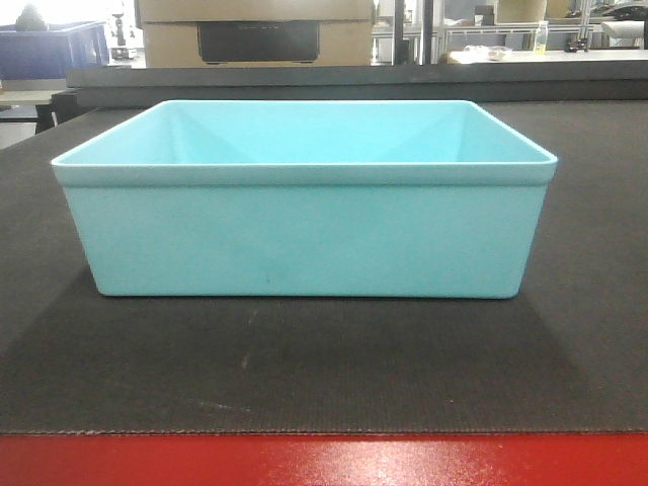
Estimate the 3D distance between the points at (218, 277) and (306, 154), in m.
0.235
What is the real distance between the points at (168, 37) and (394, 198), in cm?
90.9
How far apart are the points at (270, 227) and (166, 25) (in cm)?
88.5
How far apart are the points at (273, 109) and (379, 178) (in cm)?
25.5
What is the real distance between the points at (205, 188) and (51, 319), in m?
0.143
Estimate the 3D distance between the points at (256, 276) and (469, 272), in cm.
14.5
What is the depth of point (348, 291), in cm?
34.7
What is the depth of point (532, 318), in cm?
33.0
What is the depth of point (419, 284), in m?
0.342
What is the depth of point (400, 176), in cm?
30.6
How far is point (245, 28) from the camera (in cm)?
103.7
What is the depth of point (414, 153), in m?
0.533
